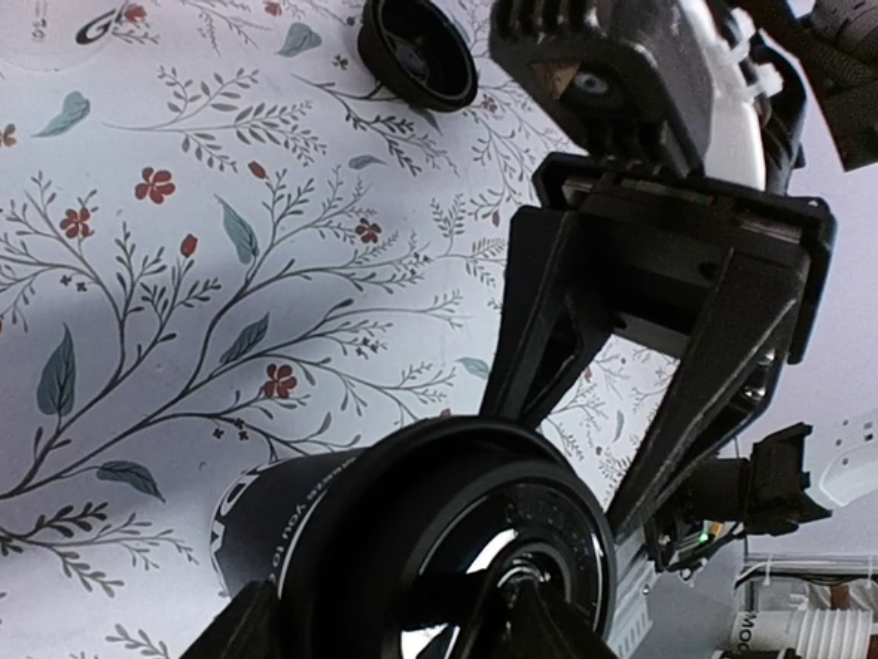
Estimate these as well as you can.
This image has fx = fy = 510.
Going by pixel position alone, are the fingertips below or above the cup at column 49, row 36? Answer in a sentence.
The fingertips appear below the cup at column 49, row 36 in the frame.

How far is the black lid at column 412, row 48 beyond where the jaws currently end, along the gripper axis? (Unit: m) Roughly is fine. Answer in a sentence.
The forward offset of the black lid at column 412, row 48 from the gripper's fingertips along the gripper's pointing direction is 0.27 m.

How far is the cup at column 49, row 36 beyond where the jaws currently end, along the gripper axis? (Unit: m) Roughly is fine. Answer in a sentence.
The forward offset of the cup at column 49, row 36 from the gripper's fingertips along the gripper's pointing direction is 0.10 m.

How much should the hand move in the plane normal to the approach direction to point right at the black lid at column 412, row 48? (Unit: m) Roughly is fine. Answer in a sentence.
The alignment correction needed for the black lid at column 412, row 48 in the gripper frame is 0.01 m to the right and 0.14 m up.

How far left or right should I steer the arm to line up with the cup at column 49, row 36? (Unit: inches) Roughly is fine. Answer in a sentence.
The off-center distance of the cup at column 49, row 36 from the gripper centerline is 5 in to the left.

